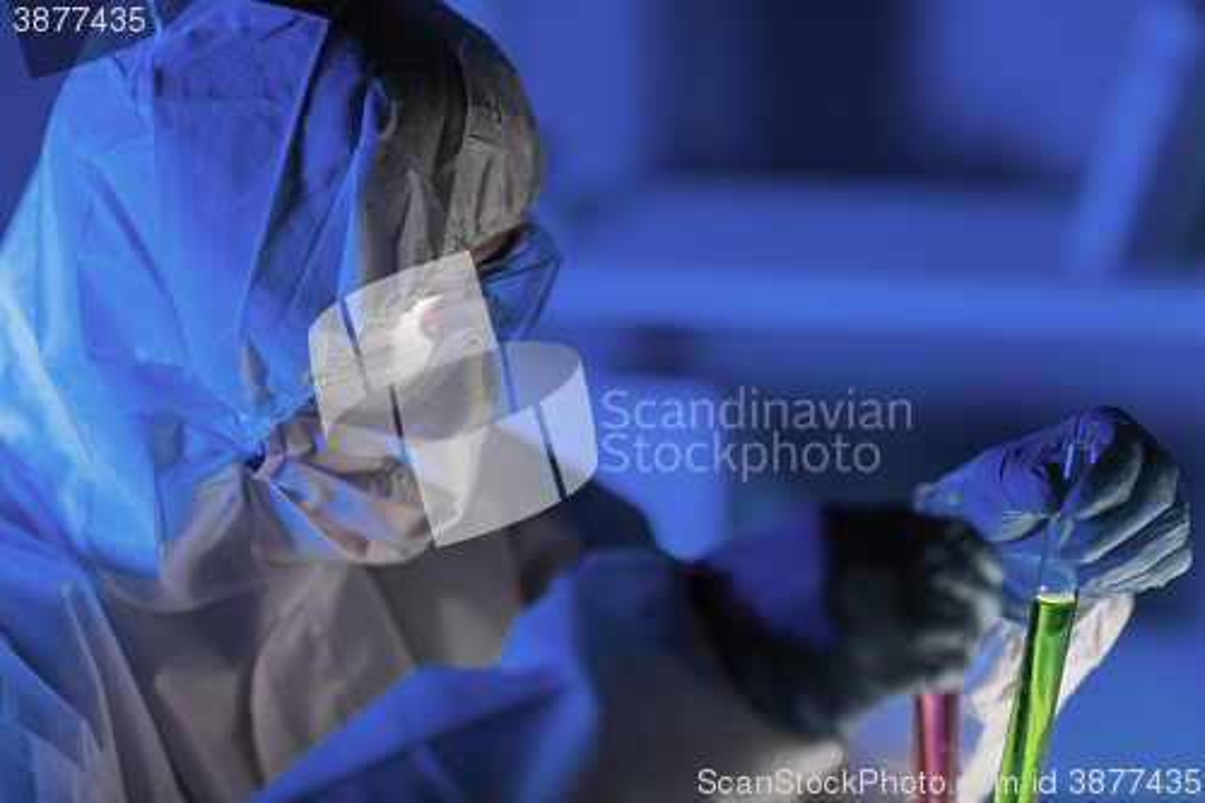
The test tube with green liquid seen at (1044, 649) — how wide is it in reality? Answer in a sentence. In reality, the test tube with green liquid seen at (1044, 649) is 19 millimetres wide.
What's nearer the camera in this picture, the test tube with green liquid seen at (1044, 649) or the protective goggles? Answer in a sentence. From the camera's viewpoint, the closer of the test tube with green liquid seen at (1044, 649) and the protective goggles is the test tube with green liquid.
